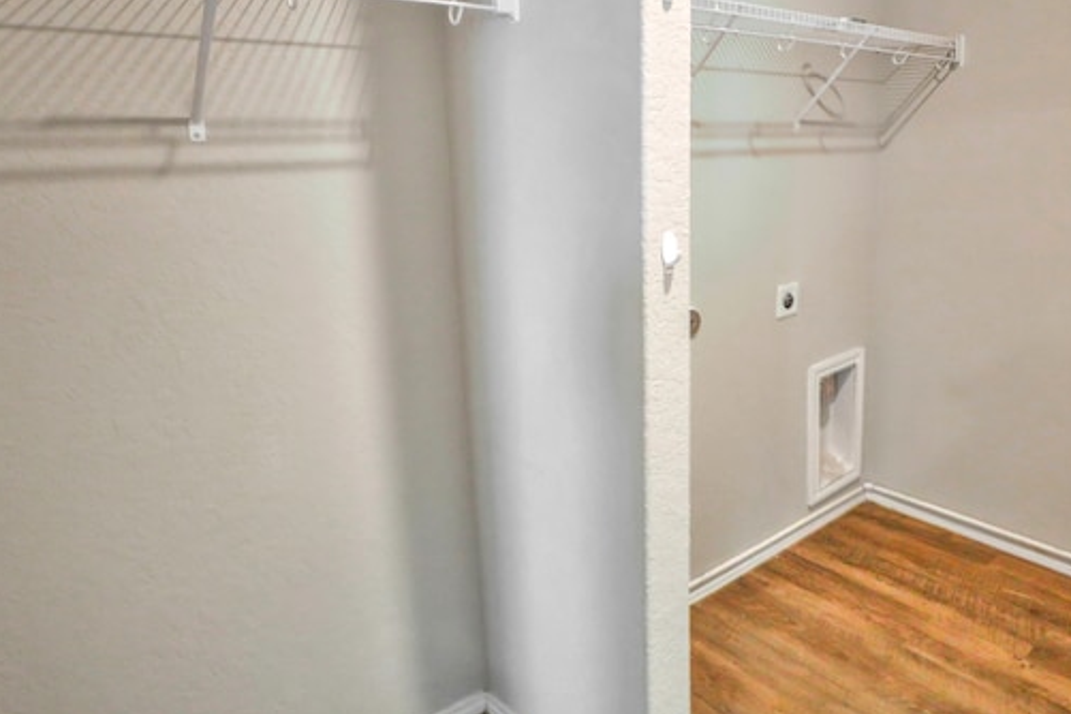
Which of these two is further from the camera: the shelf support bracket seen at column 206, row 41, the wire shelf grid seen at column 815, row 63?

the wire shelf grid

